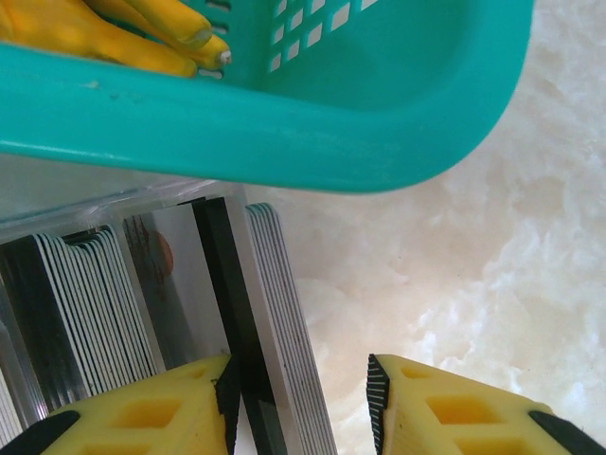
### Tell me: the teal basket at (284, 123) or point (351, 257), which is nearer the camera?
The teal basket at (284, 123).

### Judging from the image, how far is the dark card at (222, 283) from the teal basket at (284, 123) in inches?
It comes to 2 inches.

### Please report the distance between the lens and point (385, 263). Give it in inches.
Close to 7 inches.

